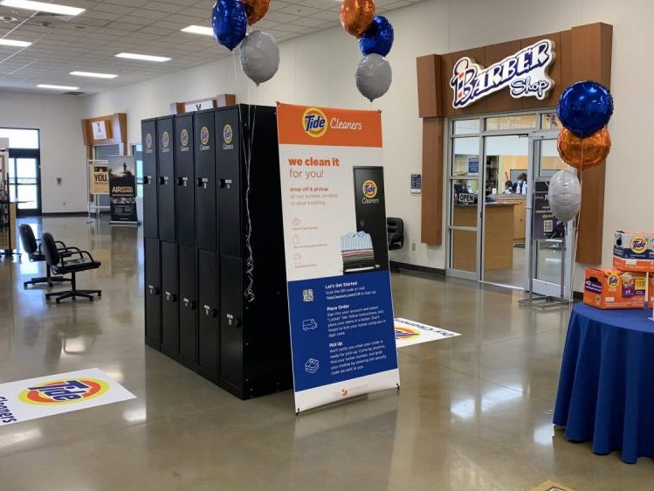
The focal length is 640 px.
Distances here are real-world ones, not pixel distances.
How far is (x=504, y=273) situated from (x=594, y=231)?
2.57m

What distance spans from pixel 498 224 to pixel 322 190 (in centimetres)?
646

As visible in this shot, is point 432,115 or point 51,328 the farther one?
point 432,115

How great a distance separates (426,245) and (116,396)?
21.3ft

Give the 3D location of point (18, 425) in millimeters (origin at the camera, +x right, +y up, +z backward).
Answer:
(-1888, -1101, -4008)

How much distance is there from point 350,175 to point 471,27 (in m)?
5.68

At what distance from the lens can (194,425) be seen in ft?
13.1

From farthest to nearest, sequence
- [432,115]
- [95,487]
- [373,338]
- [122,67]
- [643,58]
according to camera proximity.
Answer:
[122,67]
[432,115]
[643,58]
[373,338]
[95,487]

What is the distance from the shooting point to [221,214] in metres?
4.57

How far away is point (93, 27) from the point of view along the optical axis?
11721 millimetres

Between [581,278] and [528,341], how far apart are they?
7.67 feet

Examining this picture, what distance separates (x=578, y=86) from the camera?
429 centimetres

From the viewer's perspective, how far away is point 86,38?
12702mm

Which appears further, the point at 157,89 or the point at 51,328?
the point at 157,89

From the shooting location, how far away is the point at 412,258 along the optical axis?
10470mm

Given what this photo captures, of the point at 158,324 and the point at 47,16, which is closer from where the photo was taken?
the point at 158,324

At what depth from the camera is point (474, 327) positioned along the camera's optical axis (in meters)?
6.53

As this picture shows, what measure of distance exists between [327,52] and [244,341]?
838 cm

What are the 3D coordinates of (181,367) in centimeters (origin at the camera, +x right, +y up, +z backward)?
(-117, -98, -520)

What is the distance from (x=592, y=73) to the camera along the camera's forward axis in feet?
24.2

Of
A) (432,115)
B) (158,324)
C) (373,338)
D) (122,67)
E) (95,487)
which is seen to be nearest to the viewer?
(95,487)

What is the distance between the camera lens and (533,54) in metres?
8.06

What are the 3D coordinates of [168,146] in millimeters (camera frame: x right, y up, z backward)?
(-1294, 813, -5314)
